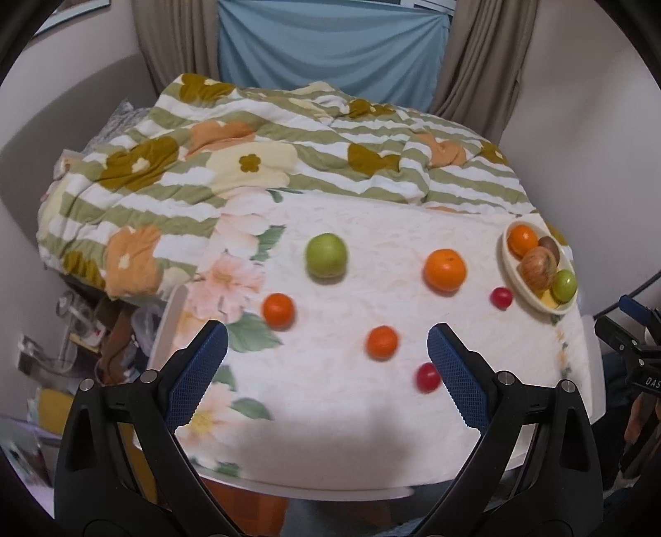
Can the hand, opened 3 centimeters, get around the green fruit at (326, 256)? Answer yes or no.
no
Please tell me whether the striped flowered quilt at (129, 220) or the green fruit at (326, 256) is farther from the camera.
the striped flowered quilt
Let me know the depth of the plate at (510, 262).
31.8 centimeters
